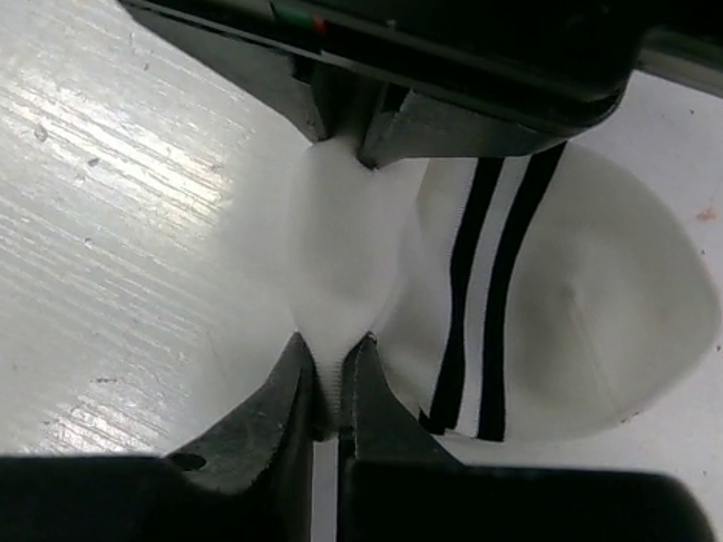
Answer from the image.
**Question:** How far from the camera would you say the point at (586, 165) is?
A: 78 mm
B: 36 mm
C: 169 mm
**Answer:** C: 169 mm

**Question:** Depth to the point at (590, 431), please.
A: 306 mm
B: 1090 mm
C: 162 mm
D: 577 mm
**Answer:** C: 162 mm

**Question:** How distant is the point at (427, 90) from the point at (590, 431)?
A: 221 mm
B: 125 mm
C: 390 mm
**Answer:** B: 125 mm

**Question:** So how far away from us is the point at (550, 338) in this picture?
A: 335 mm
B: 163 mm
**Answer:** B: 163 mm

